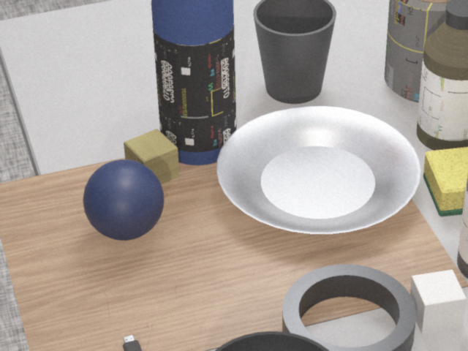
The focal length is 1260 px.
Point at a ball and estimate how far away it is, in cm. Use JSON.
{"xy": [123, 199], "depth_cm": 100.4}
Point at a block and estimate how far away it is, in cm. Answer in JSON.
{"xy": [438, 302], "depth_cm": 94.2}
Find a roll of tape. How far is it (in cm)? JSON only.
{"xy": [357, 287], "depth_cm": 98.4}
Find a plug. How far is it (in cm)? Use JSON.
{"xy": [131, 344], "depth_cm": 95.0}
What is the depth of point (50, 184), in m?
1.107
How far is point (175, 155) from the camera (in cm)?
109.3
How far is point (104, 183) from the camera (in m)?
1.010
